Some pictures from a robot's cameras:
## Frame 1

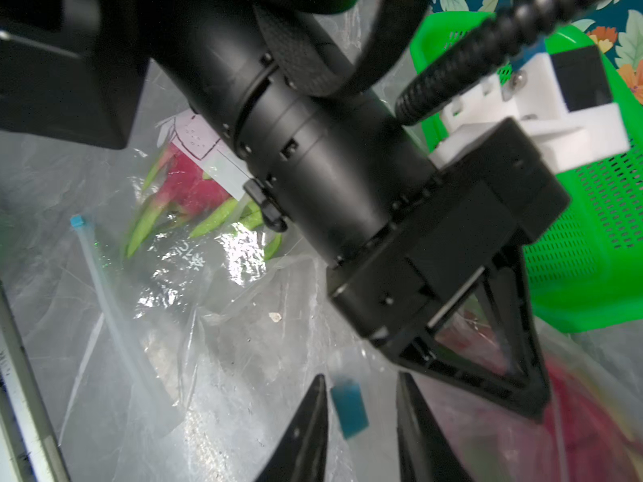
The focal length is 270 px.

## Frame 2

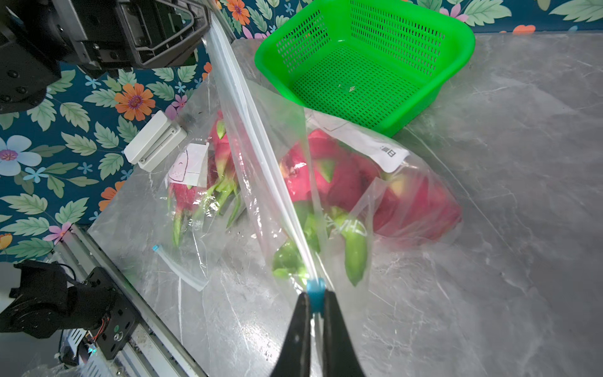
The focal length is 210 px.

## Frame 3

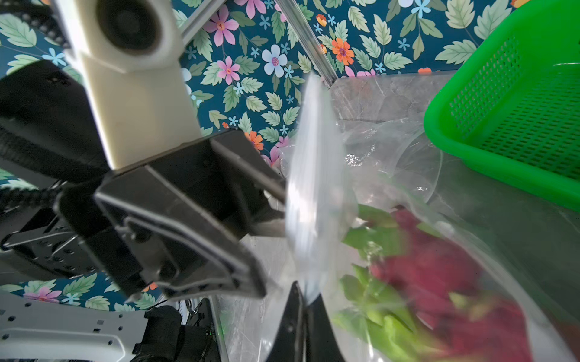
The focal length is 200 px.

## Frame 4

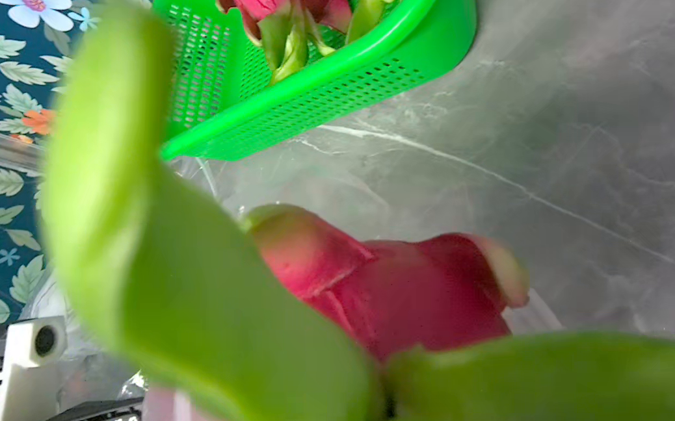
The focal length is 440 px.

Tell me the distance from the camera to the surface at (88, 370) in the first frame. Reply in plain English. Approximately 28.0 cm.
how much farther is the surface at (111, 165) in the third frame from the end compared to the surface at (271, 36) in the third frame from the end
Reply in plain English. That's about 14.2 cm.
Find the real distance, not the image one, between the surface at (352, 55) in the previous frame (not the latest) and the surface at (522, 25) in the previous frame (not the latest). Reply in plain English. I get 38.6 cm.
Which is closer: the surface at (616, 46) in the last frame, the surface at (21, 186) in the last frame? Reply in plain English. Going with the surface at (616, 46) in the last frame.
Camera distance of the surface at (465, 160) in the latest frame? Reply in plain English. It's 28.4 cm away.
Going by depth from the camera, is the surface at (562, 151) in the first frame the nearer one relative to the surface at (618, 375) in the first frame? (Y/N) Y
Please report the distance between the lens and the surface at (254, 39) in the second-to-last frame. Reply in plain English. 60.4 cm or so.
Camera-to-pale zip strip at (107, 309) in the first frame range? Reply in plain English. It's roughly 30.0 cm from the lens.
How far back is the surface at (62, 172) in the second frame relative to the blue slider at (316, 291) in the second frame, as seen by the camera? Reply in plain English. I'd say 45.9 cm.
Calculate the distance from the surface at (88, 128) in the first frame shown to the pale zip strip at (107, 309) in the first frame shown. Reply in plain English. Best guess: 26.6 cm.
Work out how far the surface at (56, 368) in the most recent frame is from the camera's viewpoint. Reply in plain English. I'd estimate 36.6 cm.
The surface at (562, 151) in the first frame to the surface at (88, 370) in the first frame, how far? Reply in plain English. They're about 38.6 cm apart.
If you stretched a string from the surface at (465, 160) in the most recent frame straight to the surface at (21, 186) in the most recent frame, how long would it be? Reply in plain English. approx 84.3 cm
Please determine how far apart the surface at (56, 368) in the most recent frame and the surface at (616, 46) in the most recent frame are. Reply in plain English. The distance is about 44.5 cm.
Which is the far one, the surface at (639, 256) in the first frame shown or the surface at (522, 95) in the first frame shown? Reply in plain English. The surface at (639, 256) in the first frame shown is farther.
